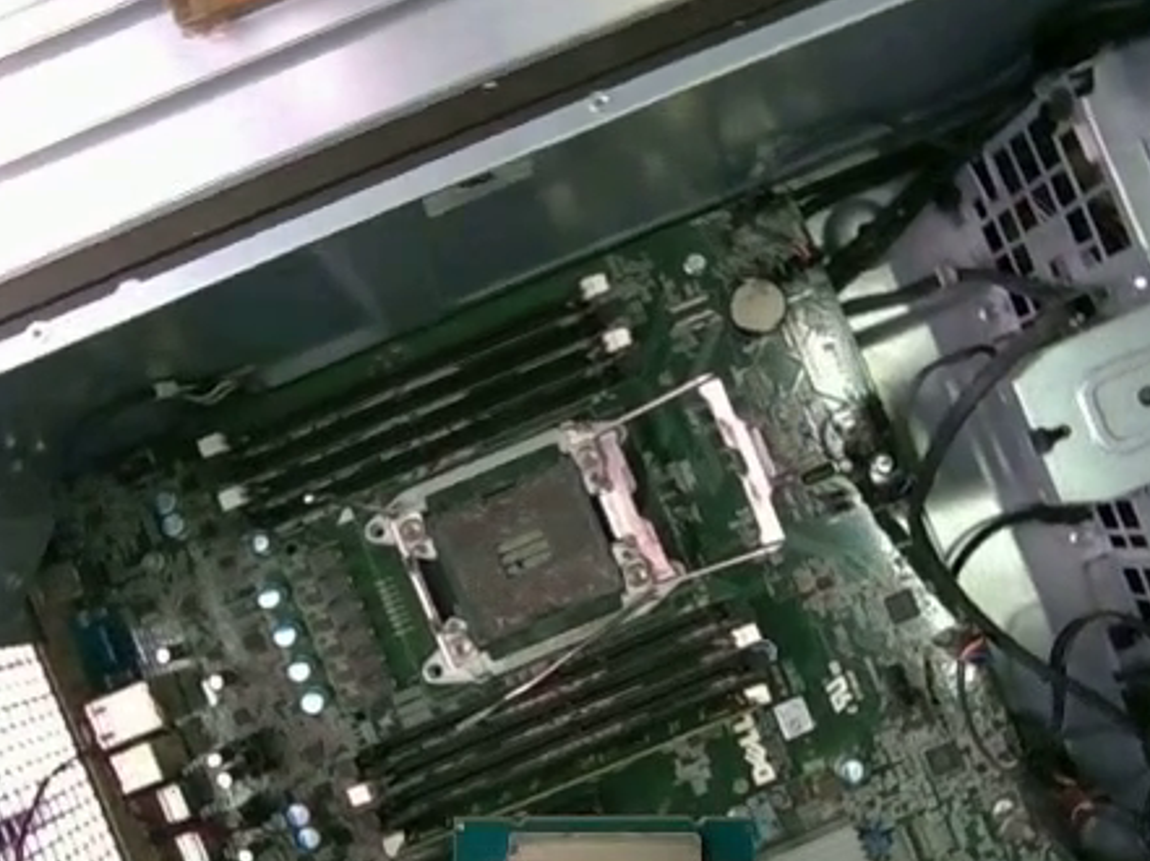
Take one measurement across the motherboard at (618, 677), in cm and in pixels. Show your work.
Real size ~ 29.0 cm
Endpoints: (154, 841), (912, 575)
Size in the image = sqrt((912 - 154)**2 + (841 - 575)**2) = 803 px
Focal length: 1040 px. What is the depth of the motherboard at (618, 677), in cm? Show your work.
Distance from the camera = focal length * real size / size in the image = 1040 * 29.0 / 803 = 37.6 cm
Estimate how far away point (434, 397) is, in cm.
38.0
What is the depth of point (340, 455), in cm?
38.0
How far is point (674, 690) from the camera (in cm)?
37.7
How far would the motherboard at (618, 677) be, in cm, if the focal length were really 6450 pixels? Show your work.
Distance from the camera = focal length * real size / size in the image = 6450 * 29.0 / 803 = 232.9 cm
